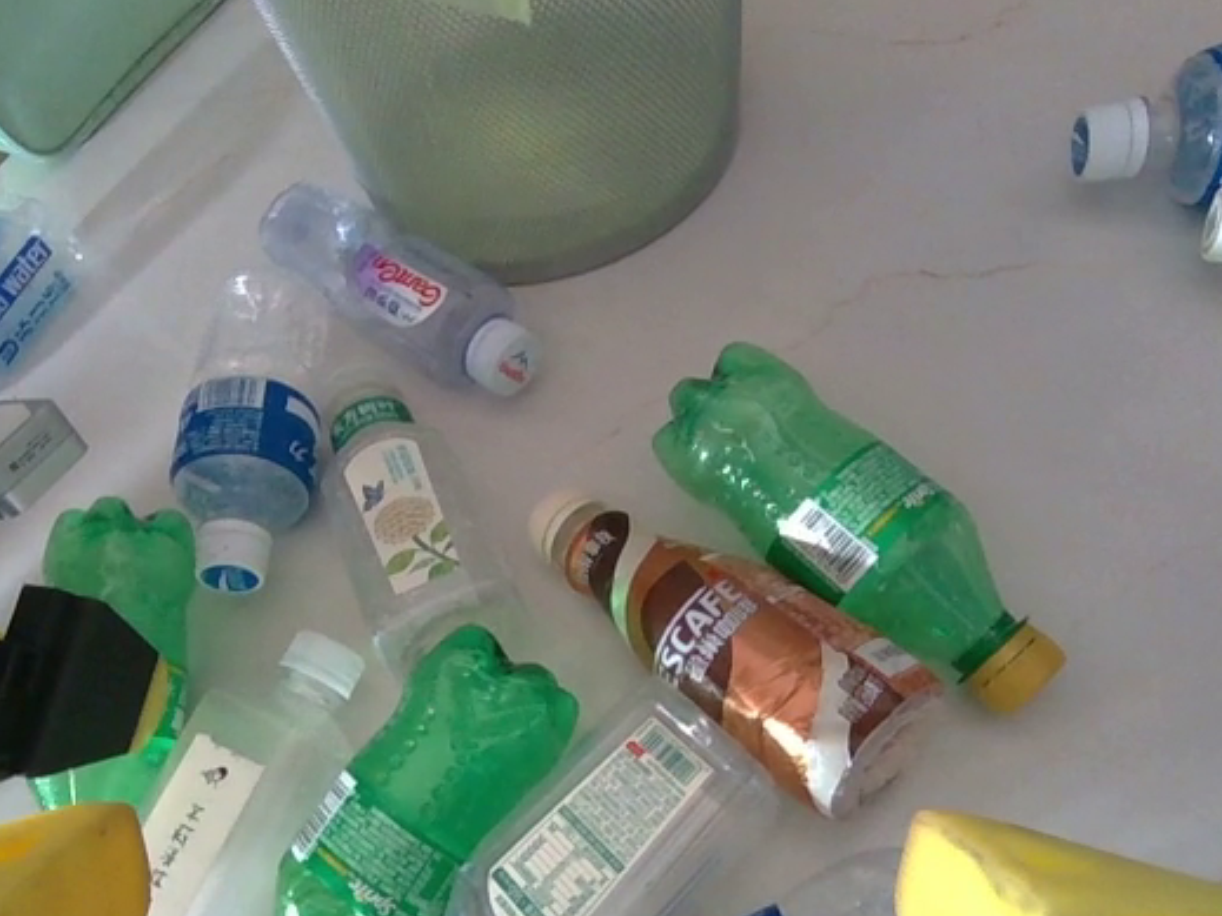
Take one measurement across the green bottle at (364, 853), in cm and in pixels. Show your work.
Physical span ~ 5.2 cm
Endpoints: (313, 818), (443, 907)
Span in the image = sqrt((443 - 313)**2 + (907 - 818)**2) = 158 px
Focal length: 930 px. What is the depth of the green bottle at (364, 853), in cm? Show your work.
Distance = focal length * physical span / span in the image = 930 * 5.2 / 158 = 30.6 cm
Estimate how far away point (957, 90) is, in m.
0.475
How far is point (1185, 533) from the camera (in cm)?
33.4
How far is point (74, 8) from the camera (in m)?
0.629
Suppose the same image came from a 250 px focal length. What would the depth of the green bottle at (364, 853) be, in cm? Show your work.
Distance = focal length * physical span / span in the image = 250 * 5.2 / 158 = 8.2 cm
